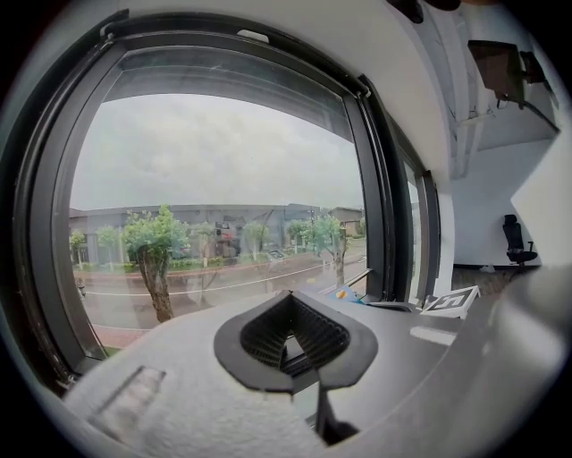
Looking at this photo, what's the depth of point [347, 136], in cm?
Roughly 39.9 centimetres
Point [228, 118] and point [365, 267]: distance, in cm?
Roughly 56.1 centimetres
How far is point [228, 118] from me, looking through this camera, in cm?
Roughly 23.3 centimetres
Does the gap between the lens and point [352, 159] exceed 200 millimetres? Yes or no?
Yes
